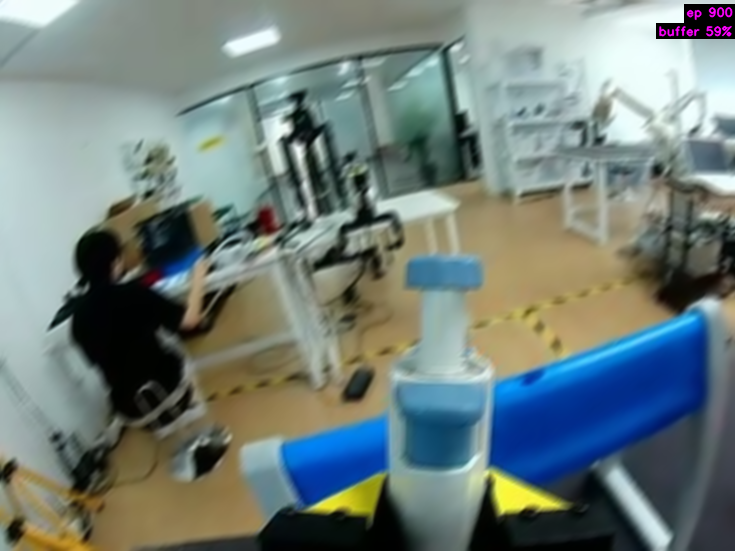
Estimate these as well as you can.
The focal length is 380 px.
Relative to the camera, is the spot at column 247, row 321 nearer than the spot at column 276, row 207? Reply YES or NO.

YES

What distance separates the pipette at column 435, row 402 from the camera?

I'd estimate 0.08 metres.

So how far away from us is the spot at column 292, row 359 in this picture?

Close to 2.25 metres.

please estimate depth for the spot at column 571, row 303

It's 2.03 metres away.

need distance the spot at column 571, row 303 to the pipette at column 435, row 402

~2.28 metres

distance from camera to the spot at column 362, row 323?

The spot at column 362, row 323 sits about 2.43 metres away.

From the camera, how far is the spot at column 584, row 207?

It's about 3.52 metres away.

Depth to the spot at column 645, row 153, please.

It's about 2.40 metres away.

